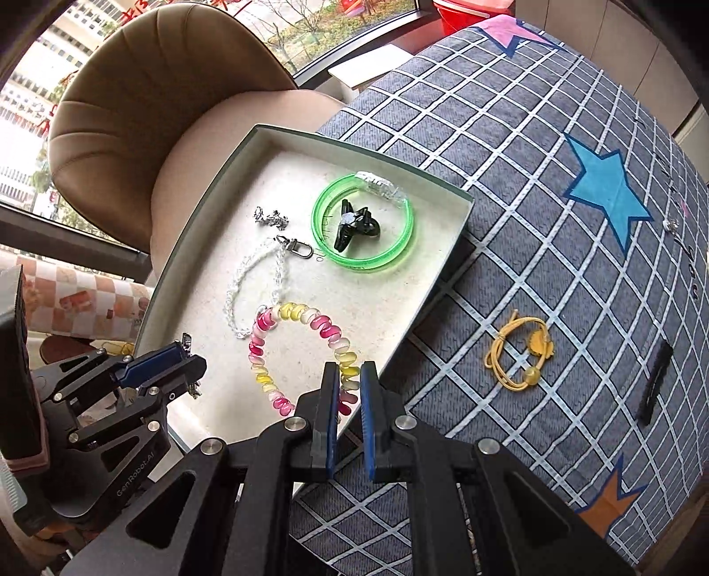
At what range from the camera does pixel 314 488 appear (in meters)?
0.19

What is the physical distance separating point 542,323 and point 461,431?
9.6 cm

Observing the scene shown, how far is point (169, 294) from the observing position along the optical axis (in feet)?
0.75

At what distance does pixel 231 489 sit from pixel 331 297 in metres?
0.16

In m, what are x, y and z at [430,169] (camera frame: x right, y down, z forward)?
(0.069, -0.111, 0.200)

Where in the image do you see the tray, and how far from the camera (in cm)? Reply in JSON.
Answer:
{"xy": [213, 186], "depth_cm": 21.4}

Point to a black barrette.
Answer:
(656, 381)

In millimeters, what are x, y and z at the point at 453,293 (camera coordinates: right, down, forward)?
(76, -6, 185)

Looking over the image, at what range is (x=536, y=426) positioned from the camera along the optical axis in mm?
155

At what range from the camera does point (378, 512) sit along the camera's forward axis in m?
0.17

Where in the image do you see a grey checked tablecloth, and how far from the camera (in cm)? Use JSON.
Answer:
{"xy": [554, 186], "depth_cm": 17.0}

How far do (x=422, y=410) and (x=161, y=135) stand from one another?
0.75 m

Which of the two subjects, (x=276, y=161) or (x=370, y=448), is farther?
(x=276, y=161)

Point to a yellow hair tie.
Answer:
(523, 355)

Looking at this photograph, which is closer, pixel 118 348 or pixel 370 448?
pixel 370 448

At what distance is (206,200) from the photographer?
0.22 metres

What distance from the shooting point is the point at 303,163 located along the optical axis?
226 mm

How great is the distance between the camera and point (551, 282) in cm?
16.5

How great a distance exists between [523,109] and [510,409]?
0.931 feet

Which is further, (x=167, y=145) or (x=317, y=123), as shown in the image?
(x=167, y=145)

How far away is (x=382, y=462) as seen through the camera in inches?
2.39
